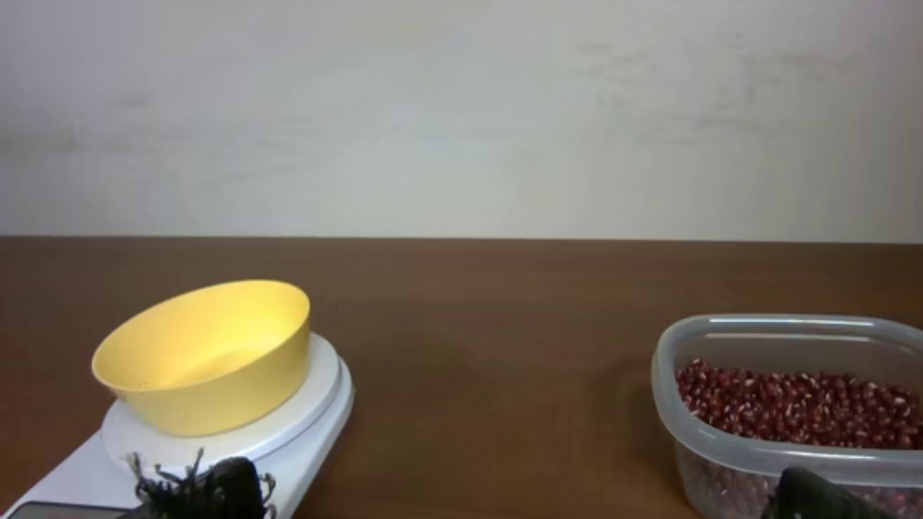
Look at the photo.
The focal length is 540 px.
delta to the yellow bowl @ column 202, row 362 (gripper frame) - 22 centimetres to the left, then 12 centimetres down, then 24 centimetres forward
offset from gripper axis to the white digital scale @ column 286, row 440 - 14 centimetres to the left, then 14 centimetres down
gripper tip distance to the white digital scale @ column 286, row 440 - 26 centimetres
